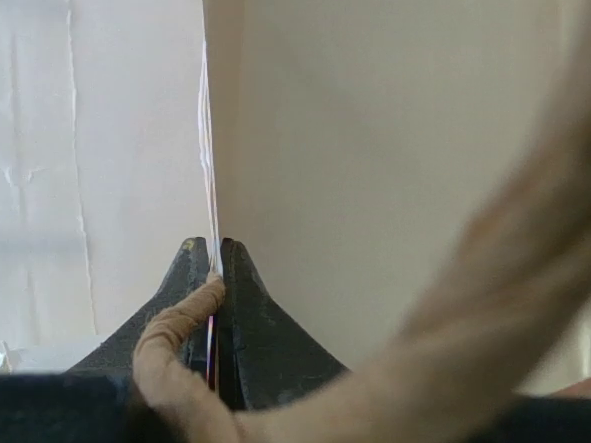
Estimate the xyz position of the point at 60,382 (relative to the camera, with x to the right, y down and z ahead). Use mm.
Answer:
(-12, 8, 33)

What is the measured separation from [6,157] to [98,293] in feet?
0.213

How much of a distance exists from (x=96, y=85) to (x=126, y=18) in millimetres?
29

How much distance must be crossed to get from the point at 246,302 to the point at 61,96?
179 mm

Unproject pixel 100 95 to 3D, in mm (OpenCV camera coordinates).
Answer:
(-78, -50, 249)

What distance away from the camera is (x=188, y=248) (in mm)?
130

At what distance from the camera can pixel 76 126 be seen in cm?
24.9

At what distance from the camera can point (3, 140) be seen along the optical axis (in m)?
0.244

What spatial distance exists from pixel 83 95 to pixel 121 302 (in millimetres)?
83

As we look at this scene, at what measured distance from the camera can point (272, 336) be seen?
0.296ft

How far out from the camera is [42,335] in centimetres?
25.0

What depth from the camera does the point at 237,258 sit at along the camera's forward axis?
0.126 m

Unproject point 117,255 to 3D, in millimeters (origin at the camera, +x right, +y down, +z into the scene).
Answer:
(-71, 13, 252)

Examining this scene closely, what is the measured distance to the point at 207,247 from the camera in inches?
5.34

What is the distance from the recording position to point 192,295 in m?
0.104

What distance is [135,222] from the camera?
0.824 feet
